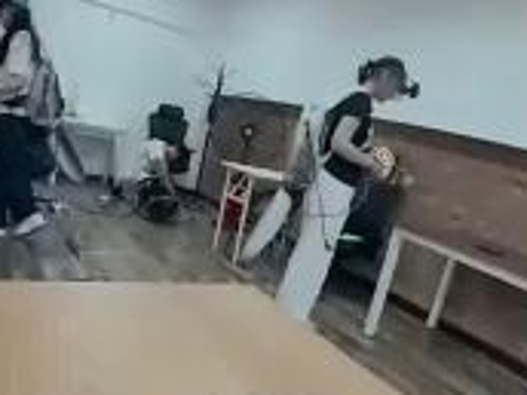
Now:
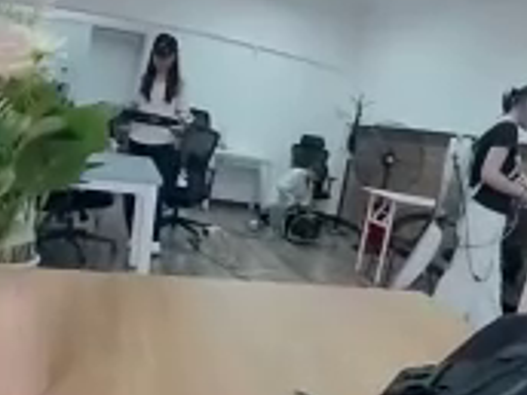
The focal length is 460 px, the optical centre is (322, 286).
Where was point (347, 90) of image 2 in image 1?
[208, 58]
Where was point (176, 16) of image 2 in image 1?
out of view
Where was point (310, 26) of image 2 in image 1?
out of view
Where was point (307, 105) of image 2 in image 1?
[166, 72]
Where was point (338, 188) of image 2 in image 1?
[197, 161]
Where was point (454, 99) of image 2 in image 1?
[309, 69]
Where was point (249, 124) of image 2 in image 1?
[103, 91]
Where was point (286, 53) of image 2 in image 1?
[144, 17]
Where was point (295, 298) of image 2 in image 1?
[83, 302]
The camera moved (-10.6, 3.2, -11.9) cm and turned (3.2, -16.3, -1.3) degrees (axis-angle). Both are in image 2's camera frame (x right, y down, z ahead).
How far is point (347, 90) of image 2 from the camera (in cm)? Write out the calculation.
Match in image 1: (208, 58)
Lens distortion: too large to triangulate
Estimated depth: about 552.9 cm
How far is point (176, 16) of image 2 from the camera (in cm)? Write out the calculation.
Match in image 1: out of view, so can't triangulate
Estimated depth: about 487.4 cm
